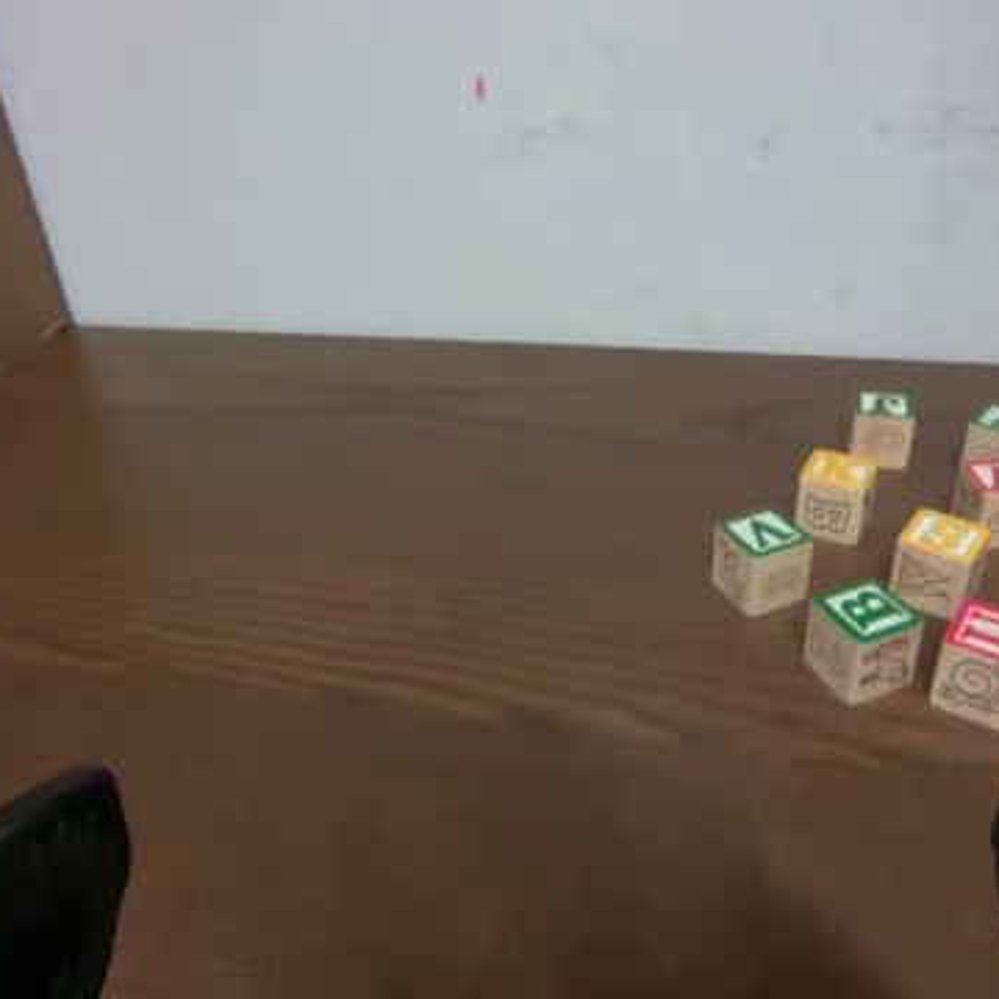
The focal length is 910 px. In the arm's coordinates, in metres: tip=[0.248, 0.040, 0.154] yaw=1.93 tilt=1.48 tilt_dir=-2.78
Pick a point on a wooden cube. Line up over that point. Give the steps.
Wooden cube: pixel (758, 539)
Where the gripper would land: below the picture
Error right in the picture ≈ 0.082 m
Error up in the picture ≈ 0.243 m
Picture right, in the arm's axes = (cos(yaw), sin(yaw)) = (cos(1.93), sin(1.93)) = (-0.352, 0.936)
Picture up, in the arm's axes = (-sin(yaw), cos(yaw)) = (-0.936, -0.352)
Move = error right · picture right + error up · picture up = 0.082 · (-0.352, 0.936) + 0.243 · (-0.936, -0.352) = (-0.256, -0.009) m
New position = tip + move = (0.248, 0.040) + (-0.256, -0.009) = (-0.008, 0.031) m
Length of the move = √((-0.256)² + (-0.009)²) = 0.256 m
Lined up before the move (within 0.02 m)? 0.256 ≥ 0.02, so no
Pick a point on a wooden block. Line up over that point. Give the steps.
Wooden block: pixel (864, 625)
Where the gripper would land: below the picture
Error right in the picture ≈ 0.109 m
Error up in the picture ≈ 0.188 m
Picture right, in the arm's axes = (cos(yaw), sin(yaw)) = (cos(1.93), sin(1.93)) = (-0.352, 0.936)
Picture up, in the arm's axes = (-sin(yaw), cos(yaw)) = (-0.936, -0.352)
Move = error right · picture right + error up · picture up = 0.109 · (-0.352, 0.936) + 0.188 · (-0.936, -0.352) = (-0.214, 0.036) m
New position = tip + move = (0.248, 0.040) + (-0.214, 0.036) = (0.034, 0.076) m
Length of the move = √((-0.214)² + 0.036²) = 0.217 m
Lined up before the move (within 0.02 m)? 0.217 ≥ 0.02, so no
